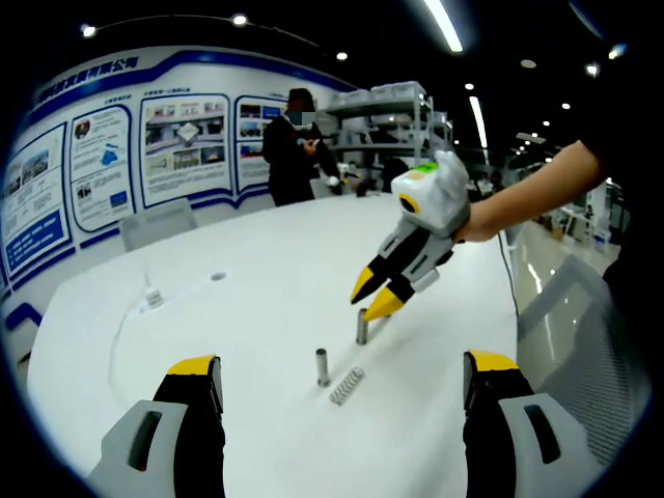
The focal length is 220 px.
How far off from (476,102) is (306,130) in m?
4.067

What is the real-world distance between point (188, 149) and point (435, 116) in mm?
3158

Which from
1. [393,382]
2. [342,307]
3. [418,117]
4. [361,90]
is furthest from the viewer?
[361,90]

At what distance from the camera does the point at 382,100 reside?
2.005 meters

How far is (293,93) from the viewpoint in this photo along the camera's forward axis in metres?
1.332

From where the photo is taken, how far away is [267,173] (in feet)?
7.457

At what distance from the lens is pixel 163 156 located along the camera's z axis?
1.327m

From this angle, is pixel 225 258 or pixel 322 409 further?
pixel 225 258

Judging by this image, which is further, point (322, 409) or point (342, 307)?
point (342, 307)

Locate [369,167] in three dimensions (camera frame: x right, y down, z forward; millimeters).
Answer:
(376, -1035, 2481)

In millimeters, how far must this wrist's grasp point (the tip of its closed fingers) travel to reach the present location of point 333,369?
161

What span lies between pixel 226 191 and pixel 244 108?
91.9 centimetres

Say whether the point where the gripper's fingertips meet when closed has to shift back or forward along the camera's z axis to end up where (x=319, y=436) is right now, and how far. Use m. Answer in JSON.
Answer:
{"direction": "forward", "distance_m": 0.048}

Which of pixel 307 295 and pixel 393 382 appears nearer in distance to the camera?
pixel 393 382

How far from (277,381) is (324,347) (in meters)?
0.084

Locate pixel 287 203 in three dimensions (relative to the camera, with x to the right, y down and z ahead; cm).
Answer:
(-35.9, -35.3, 150.3)

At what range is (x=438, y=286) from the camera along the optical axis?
0.425 meters

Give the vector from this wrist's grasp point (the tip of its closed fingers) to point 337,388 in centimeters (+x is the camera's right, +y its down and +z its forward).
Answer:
(-0.5, 9.3, 9.9)

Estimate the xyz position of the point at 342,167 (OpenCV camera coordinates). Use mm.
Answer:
(33, -661, 1598)

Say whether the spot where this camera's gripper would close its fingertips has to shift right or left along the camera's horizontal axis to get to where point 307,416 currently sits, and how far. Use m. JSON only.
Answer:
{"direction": "left", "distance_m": 0.037}

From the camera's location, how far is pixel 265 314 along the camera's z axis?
1.148ft

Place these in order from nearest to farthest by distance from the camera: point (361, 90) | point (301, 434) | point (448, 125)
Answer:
point (301, 434) < point (361, 90) < point (448, 125)

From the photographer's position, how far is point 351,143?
2.515 meters

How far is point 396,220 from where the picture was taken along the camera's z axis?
0.926 meters

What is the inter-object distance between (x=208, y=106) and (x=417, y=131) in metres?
2.070

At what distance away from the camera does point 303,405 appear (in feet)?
0.655

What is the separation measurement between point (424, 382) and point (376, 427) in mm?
86
